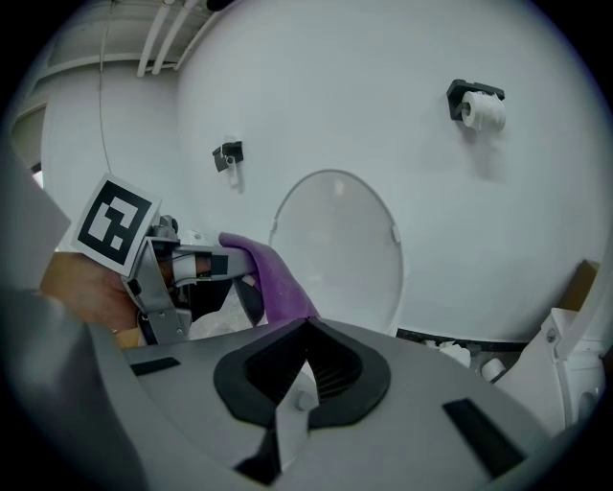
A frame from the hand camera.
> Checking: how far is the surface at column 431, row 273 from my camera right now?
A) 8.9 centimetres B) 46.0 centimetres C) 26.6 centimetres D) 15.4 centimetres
B
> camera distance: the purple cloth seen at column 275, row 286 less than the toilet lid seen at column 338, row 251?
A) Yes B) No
A
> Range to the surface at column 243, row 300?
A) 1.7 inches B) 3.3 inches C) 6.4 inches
C
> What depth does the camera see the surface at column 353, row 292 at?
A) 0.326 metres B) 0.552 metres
A
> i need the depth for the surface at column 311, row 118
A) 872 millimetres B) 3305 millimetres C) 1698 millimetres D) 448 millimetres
D
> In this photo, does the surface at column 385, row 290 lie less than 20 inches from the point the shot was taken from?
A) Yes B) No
A
